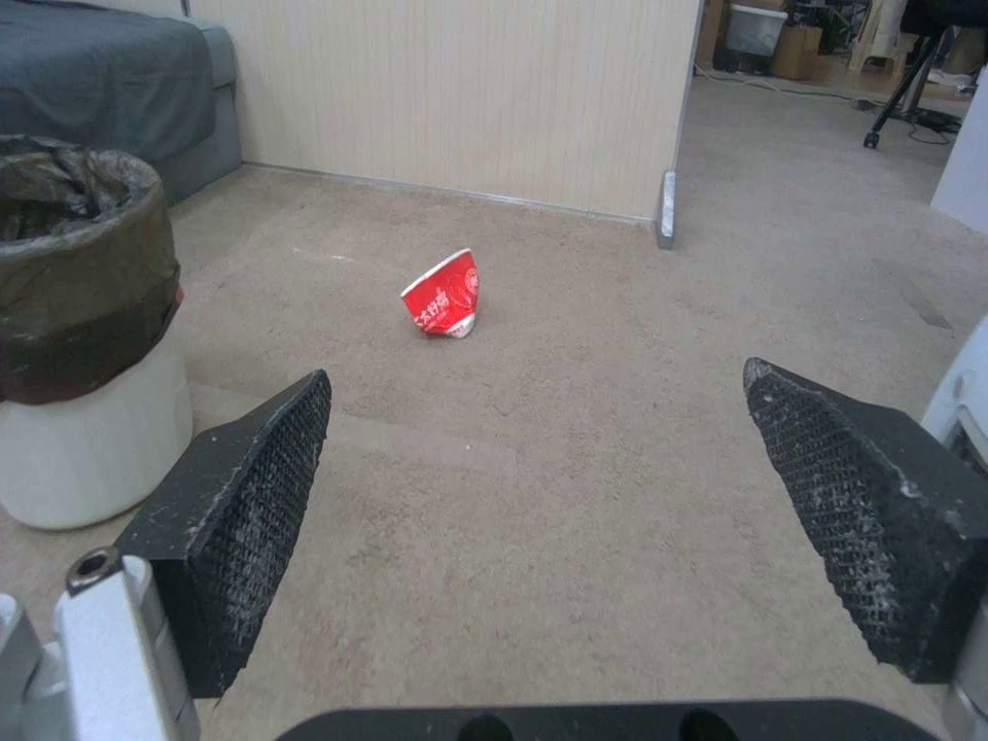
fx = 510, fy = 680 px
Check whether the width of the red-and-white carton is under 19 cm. Yep.
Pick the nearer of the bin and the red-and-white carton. bin
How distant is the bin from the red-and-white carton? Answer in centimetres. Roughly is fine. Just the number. 52
